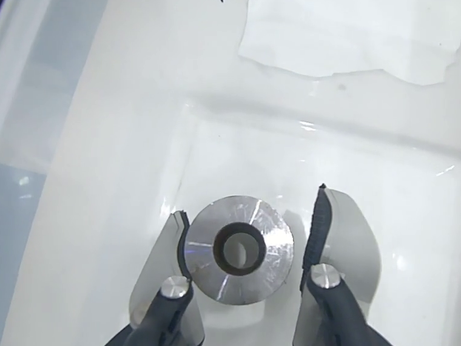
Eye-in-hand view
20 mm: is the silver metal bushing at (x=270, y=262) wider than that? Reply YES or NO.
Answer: YES
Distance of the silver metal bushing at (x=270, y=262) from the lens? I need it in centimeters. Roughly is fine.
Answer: approx. 10 cm
